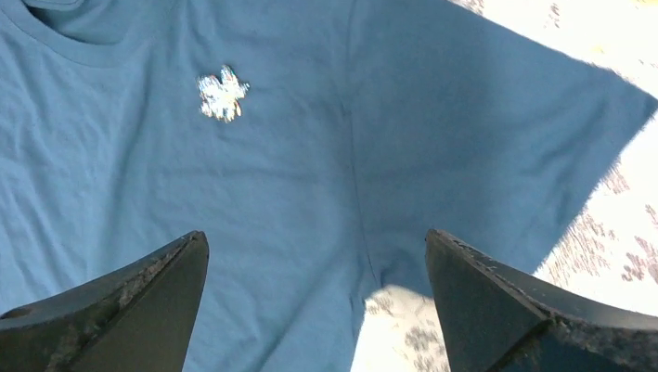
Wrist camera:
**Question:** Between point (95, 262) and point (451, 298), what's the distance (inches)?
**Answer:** 13.0 in

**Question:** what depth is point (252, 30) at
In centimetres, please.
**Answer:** 30.4 cm

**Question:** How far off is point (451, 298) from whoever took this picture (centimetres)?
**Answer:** 12.3 cm

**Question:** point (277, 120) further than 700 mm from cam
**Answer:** No

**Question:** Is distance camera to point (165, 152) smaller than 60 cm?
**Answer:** Yes

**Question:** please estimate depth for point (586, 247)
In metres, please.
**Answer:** 0.266 m

